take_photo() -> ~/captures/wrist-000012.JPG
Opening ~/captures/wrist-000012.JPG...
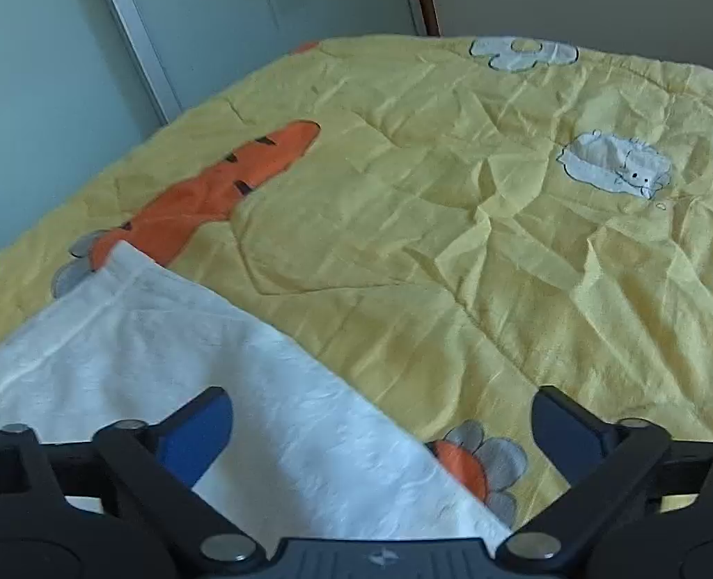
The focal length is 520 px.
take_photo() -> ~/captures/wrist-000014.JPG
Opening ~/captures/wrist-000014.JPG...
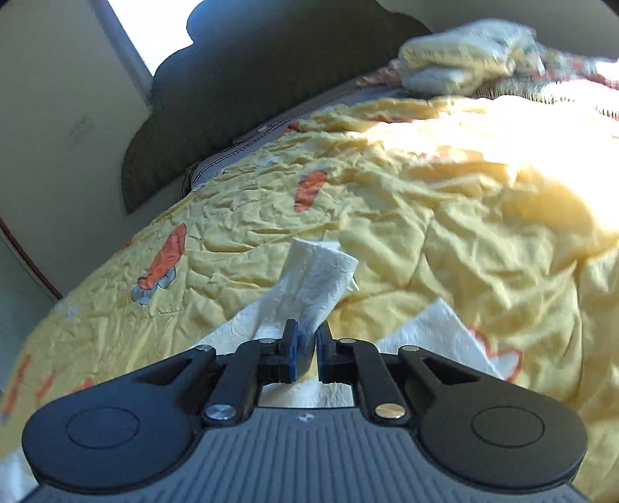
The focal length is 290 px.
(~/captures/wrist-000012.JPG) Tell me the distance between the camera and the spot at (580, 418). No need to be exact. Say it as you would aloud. one hundred eight millimetres
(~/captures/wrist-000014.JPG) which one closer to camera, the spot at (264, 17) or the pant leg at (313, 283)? the pant leg at (313, 283)
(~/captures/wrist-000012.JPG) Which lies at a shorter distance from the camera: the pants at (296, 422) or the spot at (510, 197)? the pants at (296, 422)
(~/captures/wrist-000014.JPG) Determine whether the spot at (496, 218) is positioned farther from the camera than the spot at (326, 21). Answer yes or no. no
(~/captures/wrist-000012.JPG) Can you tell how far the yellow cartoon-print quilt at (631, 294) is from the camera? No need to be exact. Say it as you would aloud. two hundred six millimetres
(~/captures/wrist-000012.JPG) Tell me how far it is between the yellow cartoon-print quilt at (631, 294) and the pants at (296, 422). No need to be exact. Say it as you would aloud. one hundred fifty-one millimetres
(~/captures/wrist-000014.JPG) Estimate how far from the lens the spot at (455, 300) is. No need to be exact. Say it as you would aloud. one hundred fifty-nine millimetres
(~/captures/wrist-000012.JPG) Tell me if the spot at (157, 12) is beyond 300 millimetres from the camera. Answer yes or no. yes
